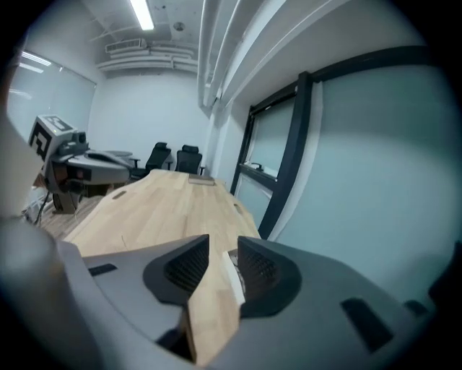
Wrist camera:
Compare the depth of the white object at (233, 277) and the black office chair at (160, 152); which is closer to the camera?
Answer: the white object
